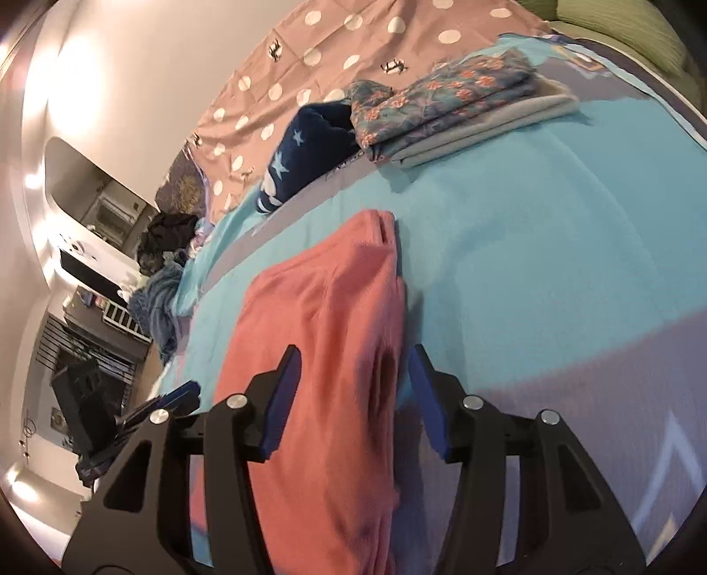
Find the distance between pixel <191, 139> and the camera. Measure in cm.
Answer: 105.1cm.
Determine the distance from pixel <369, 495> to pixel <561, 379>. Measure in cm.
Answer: 11.1cm.
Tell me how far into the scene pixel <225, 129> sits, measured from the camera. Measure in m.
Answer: 0.962m.
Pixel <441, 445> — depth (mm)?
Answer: 67mm.
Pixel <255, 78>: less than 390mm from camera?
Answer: No.
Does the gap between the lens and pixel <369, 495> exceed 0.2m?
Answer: No.
